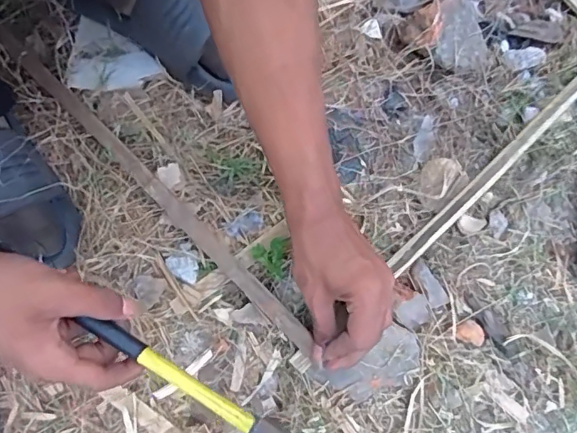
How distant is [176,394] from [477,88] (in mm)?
417

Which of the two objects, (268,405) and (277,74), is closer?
(277,74)

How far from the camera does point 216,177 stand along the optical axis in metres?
0.48

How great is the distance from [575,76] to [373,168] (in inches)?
8.88

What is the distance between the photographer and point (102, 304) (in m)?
0.33

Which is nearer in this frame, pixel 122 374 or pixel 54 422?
pixel 122 374

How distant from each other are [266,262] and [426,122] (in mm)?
225

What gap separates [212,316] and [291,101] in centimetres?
20.4

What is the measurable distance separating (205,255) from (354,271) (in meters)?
0.15

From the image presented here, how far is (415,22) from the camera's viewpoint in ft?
1.72

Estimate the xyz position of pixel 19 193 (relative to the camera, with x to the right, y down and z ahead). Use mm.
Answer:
(-228, -18, 423)

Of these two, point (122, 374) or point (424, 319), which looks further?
point (424, 319)

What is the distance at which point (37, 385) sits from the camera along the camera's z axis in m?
0.42

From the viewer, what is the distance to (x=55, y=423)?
412 mm

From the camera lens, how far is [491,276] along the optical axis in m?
0.46

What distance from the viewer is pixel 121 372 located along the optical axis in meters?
0.34

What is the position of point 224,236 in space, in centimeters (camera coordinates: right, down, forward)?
(-6.1, 2.0, 46.7)

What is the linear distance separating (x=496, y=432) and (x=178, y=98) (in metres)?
0.44

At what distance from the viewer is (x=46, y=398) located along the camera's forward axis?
1.375ft

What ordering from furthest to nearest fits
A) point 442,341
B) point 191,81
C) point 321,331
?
point 191,81 > point 442,341 > point 321,331

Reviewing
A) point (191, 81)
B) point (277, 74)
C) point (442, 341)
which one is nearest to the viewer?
point (277, 74)

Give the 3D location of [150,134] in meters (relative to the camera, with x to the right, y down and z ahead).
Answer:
(-0.131, -0.077, 0.477)

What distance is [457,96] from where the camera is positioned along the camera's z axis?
0.52 meters
